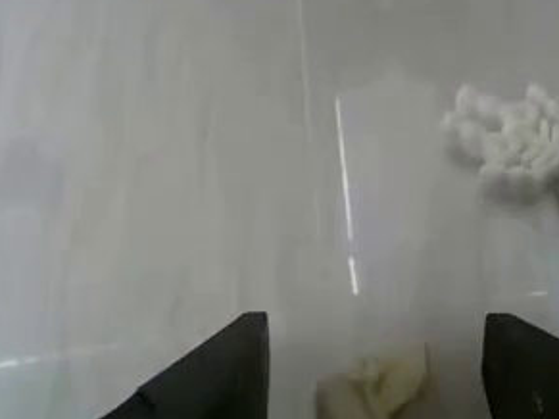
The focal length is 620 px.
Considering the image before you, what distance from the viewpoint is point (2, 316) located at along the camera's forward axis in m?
0.139

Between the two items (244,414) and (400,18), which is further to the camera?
(400,18)

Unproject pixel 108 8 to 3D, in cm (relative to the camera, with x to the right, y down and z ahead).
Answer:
(-4.1, -4.9, 15.5)

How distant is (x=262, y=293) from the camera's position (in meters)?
0.122

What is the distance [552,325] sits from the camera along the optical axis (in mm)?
103

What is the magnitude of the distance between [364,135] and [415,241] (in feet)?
0.080

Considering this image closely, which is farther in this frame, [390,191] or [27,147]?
[27,147]

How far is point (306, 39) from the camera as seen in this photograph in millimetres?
135

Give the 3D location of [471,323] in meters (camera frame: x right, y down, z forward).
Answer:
(0.034, 0.020, 0.108)

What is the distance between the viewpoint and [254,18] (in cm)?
14.1

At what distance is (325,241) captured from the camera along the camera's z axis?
121 millimetres

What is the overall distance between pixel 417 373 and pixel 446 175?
3.7cm

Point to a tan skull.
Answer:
(371,400)

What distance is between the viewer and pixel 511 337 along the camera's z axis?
9.2 cm

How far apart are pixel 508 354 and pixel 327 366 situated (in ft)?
0.115

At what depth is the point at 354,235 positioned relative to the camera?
0.391 ft
